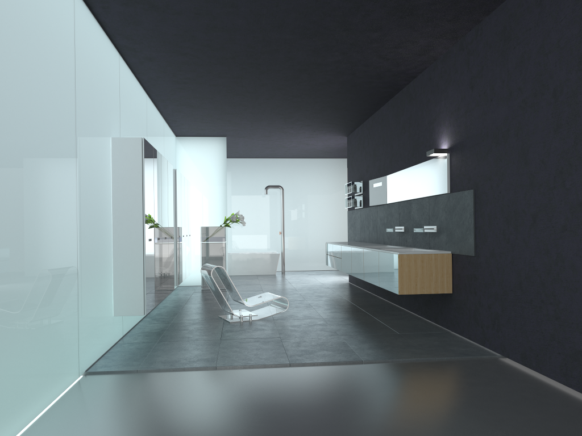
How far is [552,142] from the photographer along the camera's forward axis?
4.54 metres

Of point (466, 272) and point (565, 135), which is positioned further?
point (466, 272)

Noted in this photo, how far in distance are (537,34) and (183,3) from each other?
3.53 meters

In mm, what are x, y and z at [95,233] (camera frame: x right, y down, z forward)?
(-2135, 51, 5511)

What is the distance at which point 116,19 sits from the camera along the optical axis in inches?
223

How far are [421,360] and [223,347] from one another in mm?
2302

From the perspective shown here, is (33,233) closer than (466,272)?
Yes

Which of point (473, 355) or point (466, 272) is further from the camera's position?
point (466, 272)

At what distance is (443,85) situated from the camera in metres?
6.95

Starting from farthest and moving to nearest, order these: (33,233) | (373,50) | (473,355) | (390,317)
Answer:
(390,317) > (373,50) > (473,355) > (33,233)

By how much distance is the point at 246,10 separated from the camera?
17.9ft

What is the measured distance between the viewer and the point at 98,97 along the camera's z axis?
569 centimetres

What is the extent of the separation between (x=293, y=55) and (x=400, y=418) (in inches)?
196

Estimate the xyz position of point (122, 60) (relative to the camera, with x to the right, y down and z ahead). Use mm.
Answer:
(-2309, -2311, 6903)

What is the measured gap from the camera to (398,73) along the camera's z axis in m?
7.76

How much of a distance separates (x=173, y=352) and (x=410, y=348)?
275 cm

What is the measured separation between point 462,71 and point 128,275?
4.89m

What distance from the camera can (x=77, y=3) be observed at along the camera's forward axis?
4965 mm

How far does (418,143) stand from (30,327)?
20.0ft

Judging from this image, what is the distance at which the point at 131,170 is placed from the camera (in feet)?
20.5

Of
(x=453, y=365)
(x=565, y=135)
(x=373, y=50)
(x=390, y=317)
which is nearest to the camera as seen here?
(x=565, y=135)

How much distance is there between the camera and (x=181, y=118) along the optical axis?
1072cm

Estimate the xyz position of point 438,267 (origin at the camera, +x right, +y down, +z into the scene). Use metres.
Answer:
(1.96, 0.51, 6.68)
